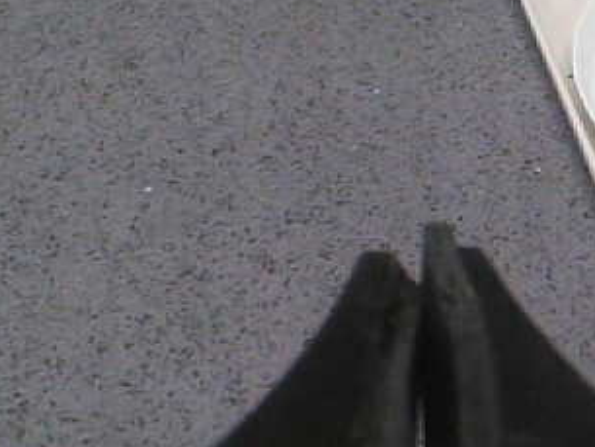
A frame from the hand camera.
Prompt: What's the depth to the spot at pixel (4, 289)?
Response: ~35.4 cm.

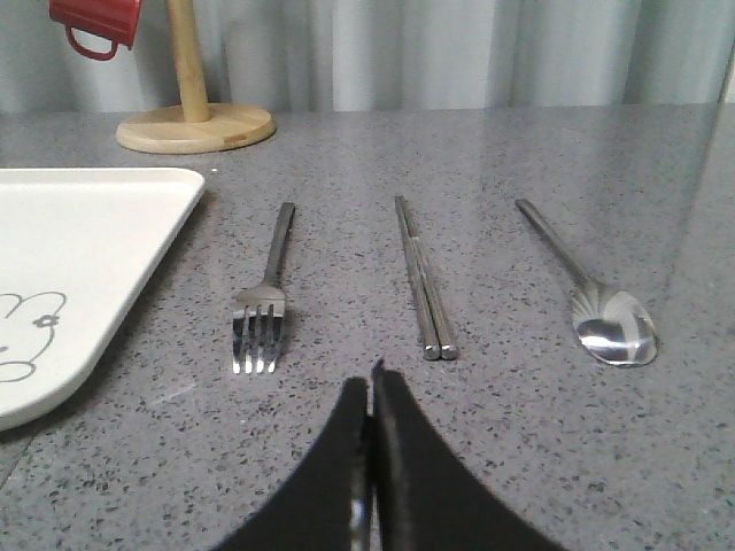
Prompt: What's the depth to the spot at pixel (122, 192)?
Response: ~42.2 cm.

